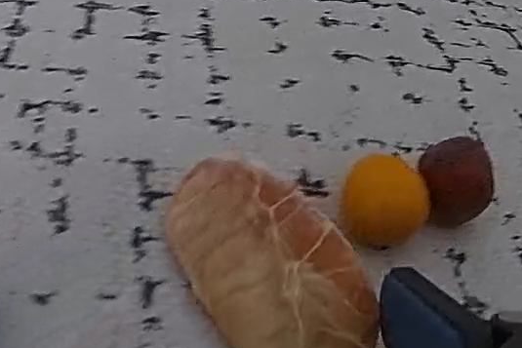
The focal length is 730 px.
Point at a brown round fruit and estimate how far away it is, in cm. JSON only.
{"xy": [459, 175], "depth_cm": 18.8}
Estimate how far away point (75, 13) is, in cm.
24.8
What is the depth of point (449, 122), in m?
0.229
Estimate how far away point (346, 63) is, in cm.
24.5
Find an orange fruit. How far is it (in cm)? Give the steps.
Pixel: (382, 193)
Edge pixels: (385, 155), (385, 247)
Size in pixels = 247 − 155 = 92 px
Actual size ≈ 2.4 cm
Depth = focal length × actual size / size in pixels = 730 × 2.4 / 92 = 19.0 cm
